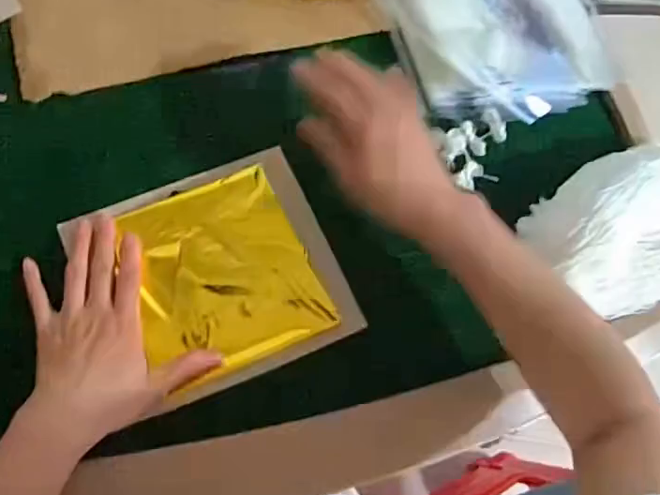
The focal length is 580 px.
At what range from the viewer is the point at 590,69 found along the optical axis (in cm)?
57.3

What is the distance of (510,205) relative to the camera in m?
0.51

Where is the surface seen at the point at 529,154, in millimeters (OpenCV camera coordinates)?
(199, -87, 536)

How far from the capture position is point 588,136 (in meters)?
0.56

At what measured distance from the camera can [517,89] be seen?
516 millimetres

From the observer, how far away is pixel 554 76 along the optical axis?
1.802 feet

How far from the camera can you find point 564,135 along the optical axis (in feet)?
1.82

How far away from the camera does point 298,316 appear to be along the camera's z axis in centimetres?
42.5

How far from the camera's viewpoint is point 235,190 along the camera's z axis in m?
0.44

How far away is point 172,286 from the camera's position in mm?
414
